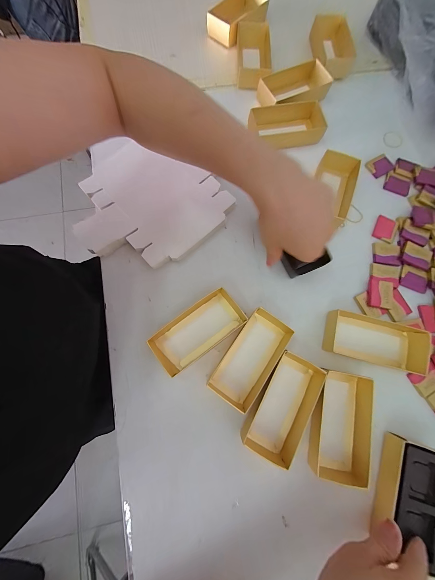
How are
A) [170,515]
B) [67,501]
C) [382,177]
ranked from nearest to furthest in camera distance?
1. [170,515]
2. [382,177]
3. [67,501]

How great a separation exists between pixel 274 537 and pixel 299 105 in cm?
59.4

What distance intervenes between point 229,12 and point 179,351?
0.64 meters

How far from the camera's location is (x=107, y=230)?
0.30 meters

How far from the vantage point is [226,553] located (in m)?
0.24

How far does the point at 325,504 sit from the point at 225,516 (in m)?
0.12

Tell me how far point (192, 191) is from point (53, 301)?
25.8cm

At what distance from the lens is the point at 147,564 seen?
0.24 metres

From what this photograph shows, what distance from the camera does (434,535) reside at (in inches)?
9.16

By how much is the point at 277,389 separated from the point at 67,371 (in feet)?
0.99

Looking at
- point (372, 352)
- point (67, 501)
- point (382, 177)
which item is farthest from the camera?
point (67, 501)

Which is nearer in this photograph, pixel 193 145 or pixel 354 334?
pixel 193 145

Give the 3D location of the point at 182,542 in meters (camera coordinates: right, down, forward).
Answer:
(-0.040, 0.284, 0.248)

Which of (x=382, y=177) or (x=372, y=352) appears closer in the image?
(x=372, y=352)

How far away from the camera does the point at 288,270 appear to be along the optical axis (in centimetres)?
31.9

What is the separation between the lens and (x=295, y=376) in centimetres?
29.2

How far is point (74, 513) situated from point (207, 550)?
922 mm

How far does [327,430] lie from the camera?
285 millimetres

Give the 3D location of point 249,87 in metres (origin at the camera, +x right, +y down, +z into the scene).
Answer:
(0.057, -0.362, 0.395)

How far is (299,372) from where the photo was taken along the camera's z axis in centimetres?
29.3

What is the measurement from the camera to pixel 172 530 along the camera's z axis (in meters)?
0.25

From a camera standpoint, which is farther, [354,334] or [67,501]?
[67,501]

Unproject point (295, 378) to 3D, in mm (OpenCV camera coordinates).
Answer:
(103, 117, 292)
